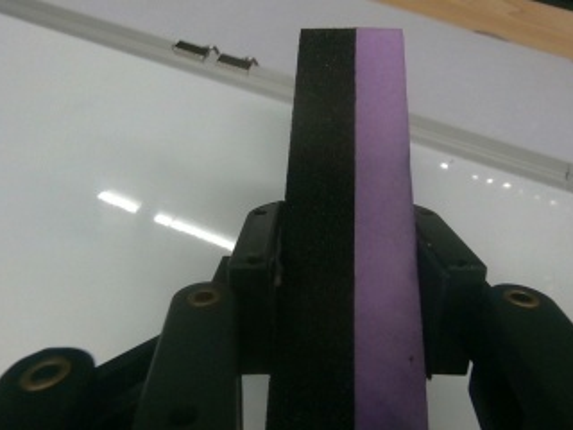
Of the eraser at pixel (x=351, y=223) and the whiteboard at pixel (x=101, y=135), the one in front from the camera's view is the eraser.
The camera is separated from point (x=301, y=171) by 10cm.
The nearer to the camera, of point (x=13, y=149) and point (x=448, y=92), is point (x=13, y=149).
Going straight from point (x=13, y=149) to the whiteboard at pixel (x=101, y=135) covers 4cm.
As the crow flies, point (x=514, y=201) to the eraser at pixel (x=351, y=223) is 12cm.
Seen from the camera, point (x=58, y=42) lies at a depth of 21cm.
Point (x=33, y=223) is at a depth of 16cm.
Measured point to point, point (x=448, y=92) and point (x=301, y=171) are 16cm apart.
